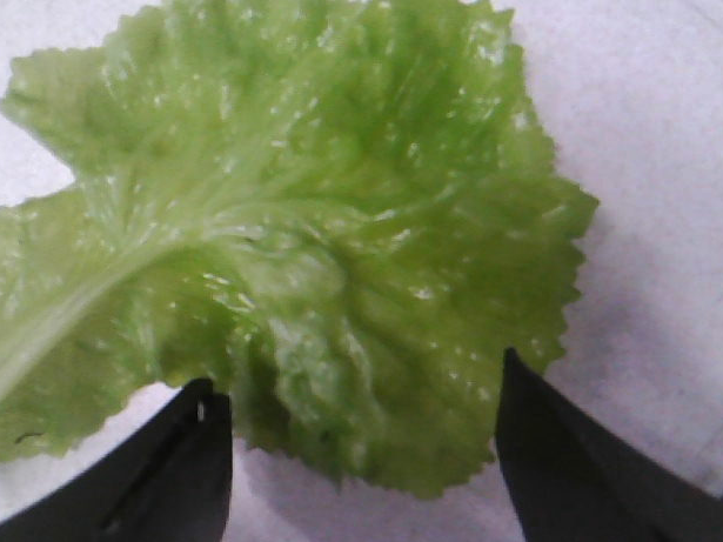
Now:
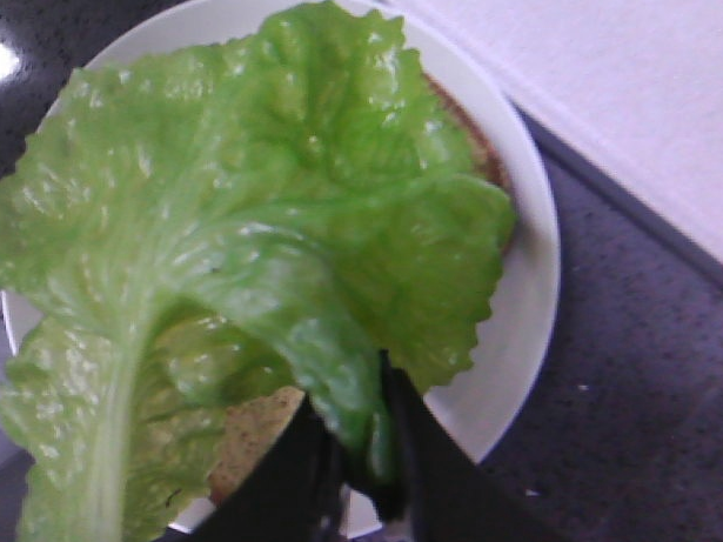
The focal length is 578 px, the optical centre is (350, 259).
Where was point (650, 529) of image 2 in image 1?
out of view
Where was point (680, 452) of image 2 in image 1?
out of view
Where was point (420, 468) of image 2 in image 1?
on the gripper
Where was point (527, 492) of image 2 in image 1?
out of view
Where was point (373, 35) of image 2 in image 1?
moved
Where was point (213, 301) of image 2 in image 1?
moved
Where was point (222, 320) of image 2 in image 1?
moved
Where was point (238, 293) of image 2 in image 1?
moved
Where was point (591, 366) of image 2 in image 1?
out of view
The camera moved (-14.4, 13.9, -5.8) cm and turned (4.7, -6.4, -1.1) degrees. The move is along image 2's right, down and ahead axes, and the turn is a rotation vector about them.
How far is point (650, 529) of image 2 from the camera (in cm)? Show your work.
In image 1: out of view, so can't triangulate
Depth ≈ 18.3 cm
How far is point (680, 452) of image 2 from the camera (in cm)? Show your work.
In image 1: out of view, so can't triangulate
Depth ≈ 18.5 cm
